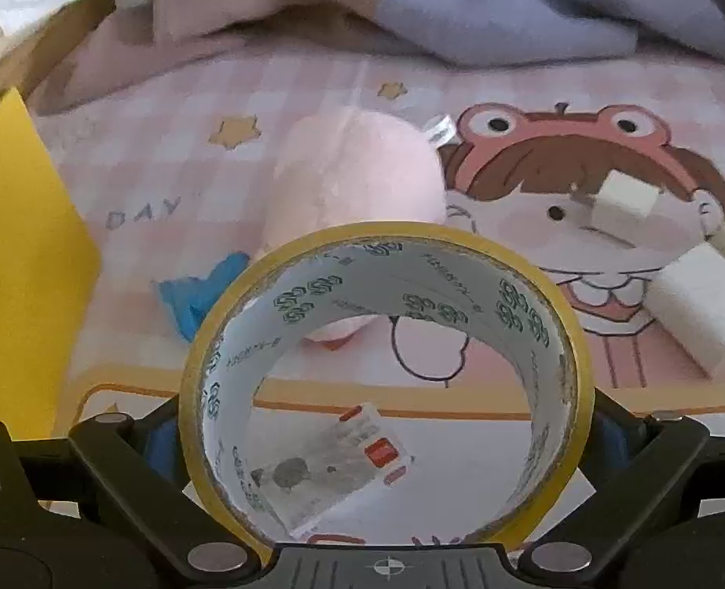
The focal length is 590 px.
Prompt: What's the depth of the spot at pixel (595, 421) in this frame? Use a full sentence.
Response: The spot at pixel (595, 421) appears at a camera distance of 11.1 centimetres.

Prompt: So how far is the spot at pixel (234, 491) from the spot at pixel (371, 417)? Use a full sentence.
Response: The distance separating the spot at pixel (234, 491) and the spot at pixel (371, 417) is roughly 11.1 centimetres.

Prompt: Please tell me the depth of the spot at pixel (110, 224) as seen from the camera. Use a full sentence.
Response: The z-distance from the camera to the spot at pixel (110, 224) is 32.6 centimetres.

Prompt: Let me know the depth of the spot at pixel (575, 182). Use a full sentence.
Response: Along the camera's viewing axis, the spot at pixel (575, 182) is 31.2 centimetres out.

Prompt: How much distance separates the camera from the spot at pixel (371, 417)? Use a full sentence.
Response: The range from the camera to the spot at pixel (371, 417) is 22.2 centimetres.

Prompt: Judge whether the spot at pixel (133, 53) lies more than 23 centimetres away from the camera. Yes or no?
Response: Yes.

